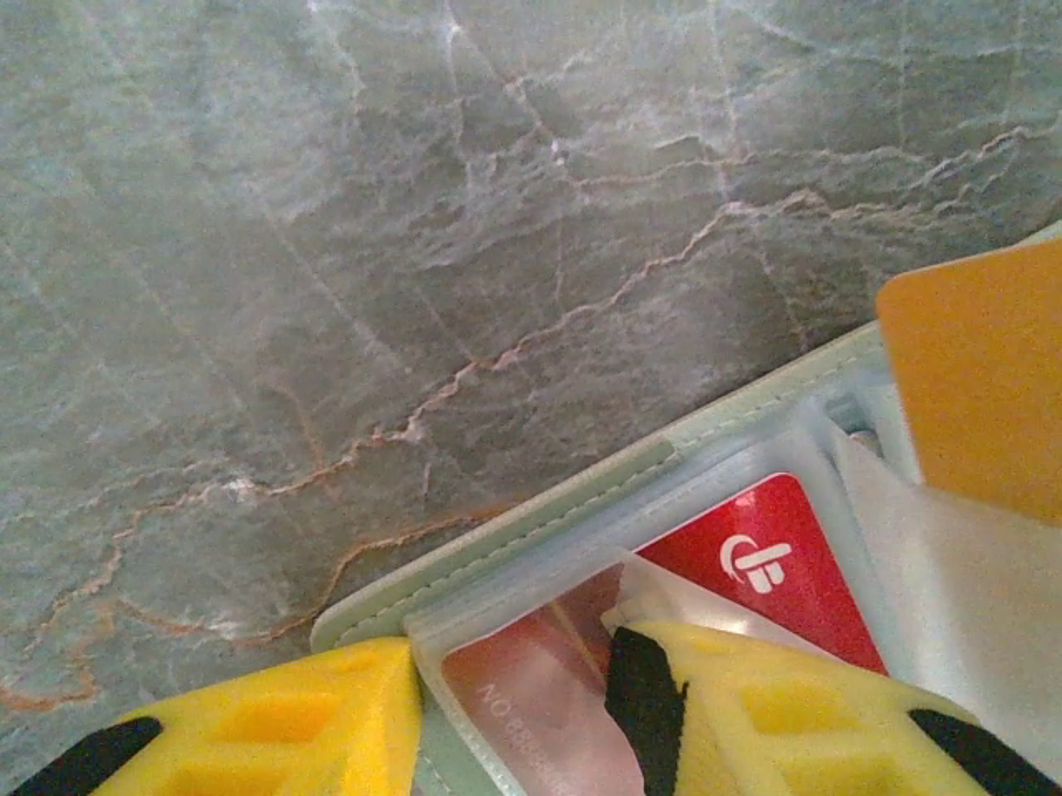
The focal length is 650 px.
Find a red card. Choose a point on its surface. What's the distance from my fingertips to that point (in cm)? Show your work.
Where the fingertips would meet: pixel (531, 641), depth: about 9.4 cm
Red card: pixel (757, 548), depth: about 8.8 cm
Forward = object depth - fingertip depth = 8.8 - 9.4 = -0.6 cm
Right of the fingertips: about 3.1 cm
Down from the fingertips: about -1.5 cm
Total distance = sqrt(forward^2 + right^2 + down^2) = sqrt((-0.6)^2 + 3.1^2 + (-1.5)^2) = 3.5 cm
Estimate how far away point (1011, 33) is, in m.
0.078
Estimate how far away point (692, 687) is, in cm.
6.8
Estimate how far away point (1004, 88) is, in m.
0.080
